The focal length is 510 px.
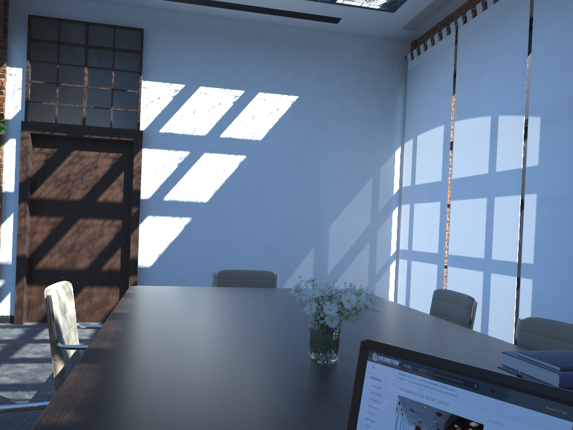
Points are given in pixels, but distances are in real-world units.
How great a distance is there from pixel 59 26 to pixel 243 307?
497 cm

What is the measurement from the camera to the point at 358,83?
7104mm

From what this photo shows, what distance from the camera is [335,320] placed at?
1783 millimetres

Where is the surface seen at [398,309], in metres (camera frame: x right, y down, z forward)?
(0.70, 0.59, 3.17)

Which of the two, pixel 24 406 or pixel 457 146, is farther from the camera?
pixel 457 146

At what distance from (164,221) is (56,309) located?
13.0ft

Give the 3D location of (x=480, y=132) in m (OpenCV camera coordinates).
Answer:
(2.04, -0.87, 5.36)

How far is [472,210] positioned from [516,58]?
1.55 meters

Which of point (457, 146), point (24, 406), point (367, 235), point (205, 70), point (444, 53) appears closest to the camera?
point (24, 406)

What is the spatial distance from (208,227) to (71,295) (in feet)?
12.0

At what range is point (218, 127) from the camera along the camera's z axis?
263 inches

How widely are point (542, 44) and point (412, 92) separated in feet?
8.23

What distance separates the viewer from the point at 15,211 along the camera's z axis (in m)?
6.12

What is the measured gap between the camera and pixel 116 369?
1607 millimetres

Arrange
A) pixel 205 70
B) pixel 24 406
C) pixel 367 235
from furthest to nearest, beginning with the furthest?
pixel 367 235 > pixel 205 70 > pixel 24 406

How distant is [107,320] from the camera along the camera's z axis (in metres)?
2.40

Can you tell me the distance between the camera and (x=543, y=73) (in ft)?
14.7

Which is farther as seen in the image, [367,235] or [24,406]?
[367,235]

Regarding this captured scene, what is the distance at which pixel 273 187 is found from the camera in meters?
6.82

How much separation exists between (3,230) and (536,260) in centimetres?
583

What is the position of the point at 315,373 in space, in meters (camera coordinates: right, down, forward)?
(0.10, 0.53, 1.66)

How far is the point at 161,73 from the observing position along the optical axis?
6.53m

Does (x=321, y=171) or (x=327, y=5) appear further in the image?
(x=321, y=171)
